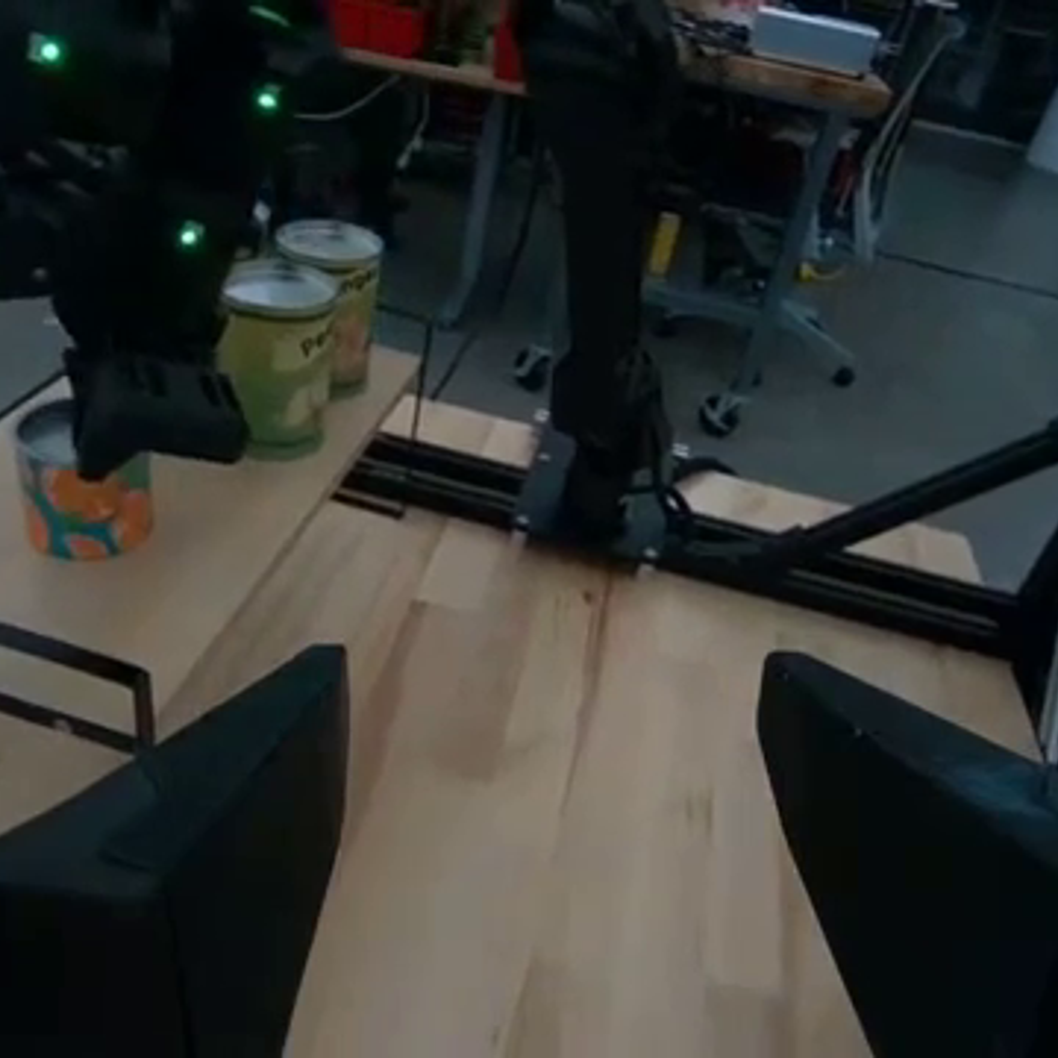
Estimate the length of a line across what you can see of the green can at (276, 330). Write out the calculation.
Actual span: about 11.4 cm
Edges: (267, 458), (282, 261)
Span in the image = sqrt((282 - 267)^2 + (458 - 261)^2) = 198 px
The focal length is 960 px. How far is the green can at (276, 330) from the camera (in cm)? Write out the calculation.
Depth = focal length * actual span / span in the image = 960 * 11.4 / 198 = 55.3 cm
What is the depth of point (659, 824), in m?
0.585
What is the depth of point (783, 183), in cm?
299.5
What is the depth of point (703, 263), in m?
3.273
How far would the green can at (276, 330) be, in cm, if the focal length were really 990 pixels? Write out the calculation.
Depth = focal length * actual span / span in the image = 990 * 11.4 / 198 = 57.0 cm
